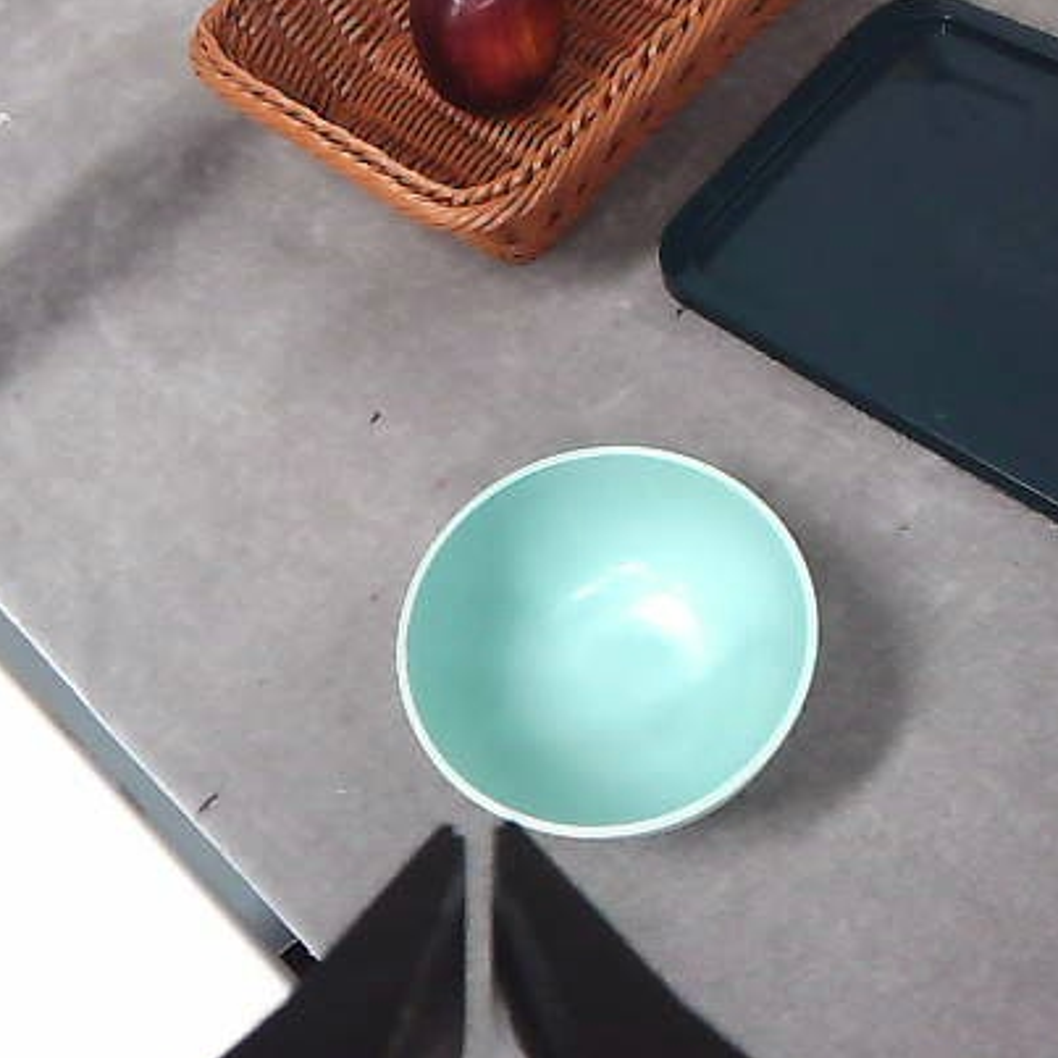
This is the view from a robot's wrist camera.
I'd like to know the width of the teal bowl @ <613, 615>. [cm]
11.9 cm
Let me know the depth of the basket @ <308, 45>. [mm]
517 mm
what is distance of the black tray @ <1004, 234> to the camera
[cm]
41.5 cm
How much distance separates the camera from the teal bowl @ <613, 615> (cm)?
39.0 cm
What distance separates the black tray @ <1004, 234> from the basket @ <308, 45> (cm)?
29.8 cm
